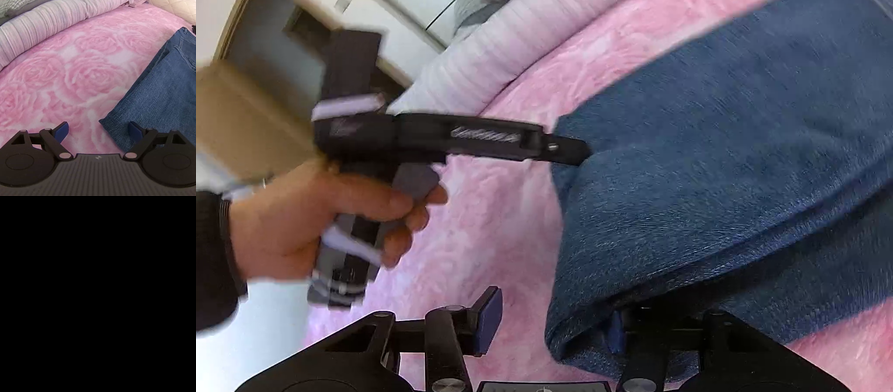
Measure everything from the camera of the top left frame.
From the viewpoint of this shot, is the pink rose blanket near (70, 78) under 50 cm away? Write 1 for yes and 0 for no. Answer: 1
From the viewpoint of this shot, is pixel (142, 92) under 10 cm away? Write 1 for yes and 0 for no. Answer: 0
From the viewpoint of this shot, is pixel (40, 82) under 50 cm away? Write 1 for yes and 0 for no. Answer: 1
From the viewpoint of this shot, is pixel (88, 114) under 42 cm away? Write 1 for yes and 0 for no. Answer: 1
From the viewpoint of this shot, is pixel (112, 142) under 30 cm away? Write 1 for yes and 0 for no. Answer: 1
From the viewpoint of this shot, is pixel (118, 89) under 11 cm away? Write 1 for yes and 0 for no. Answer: 0
